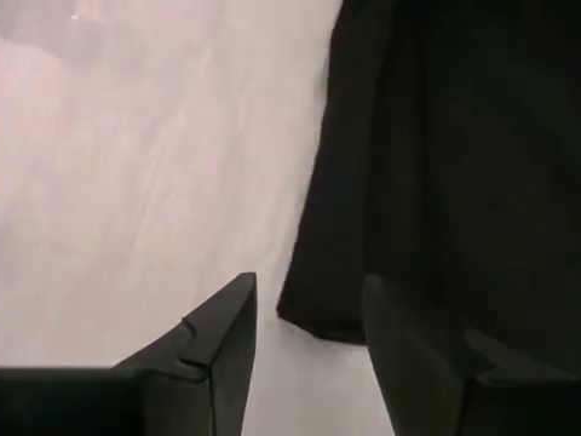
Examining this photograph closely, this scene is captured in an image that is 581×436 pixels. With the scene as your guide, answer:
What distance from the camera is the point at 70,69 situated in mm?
210

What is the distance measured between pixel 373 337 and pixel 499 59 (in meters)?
0.185

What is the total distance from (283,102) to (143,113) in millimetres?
74

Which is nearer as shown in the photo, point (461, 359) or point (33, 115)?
point (461, 359)

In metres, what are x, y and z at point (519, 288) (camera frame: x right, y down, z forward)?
(0.100, 0.031, 0.173)

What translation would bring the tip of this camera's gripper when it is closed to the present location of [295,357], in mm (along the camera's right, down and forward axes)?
(-4, 39, 53)

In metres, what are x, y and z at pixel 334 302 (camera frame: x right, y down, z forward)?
(0.019, 0.036, 0.167)

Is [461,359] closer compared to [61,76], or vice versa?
[461,359]

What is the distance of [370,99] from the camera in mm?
201

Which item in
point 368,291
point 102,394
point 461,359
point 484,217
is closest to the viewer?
point 102,394

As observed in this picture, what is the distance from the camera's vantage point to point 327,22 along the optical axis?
227mm

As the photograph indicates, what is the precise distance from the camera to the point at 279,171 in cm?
19.2

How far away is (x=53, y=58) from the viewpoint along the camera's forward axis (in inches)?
8.34

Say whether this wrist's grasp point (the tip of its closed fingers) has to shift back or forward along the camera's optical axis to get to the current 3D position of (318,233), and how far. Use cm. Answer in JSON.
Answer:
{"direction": "forward", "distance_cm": 6.8}

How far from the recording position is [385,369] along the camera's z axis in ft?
0.296

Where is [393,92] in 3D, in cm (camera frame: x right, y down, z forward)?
(5.4, -6.6, 20.8)

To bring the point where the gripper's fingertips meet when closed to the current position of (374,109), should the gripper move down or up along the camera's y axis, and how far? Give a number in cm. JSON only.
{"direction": "up", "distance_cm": 7.5}

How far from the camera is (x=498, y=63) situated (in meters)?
0.212

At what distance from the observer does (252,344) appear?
90mm

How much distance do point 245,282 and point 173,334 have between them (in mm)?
30

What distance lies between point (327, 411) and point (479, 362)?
109 millimetres

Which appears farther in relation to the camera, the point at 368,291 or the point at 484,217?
the point at 484,217

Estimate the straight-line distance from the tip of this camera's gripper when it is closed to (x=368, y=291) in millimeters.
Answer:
15

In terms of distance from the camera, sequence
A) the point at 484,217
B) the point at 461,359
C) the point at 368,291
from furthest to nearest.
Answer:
the point at 484,217
the point at 368,291
the point at 461,359

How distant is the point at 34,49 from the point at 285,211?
0.172m

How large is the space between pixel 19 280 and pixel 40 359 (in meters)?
0.037

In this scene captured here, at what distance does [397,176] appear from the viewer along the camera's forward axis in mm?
191
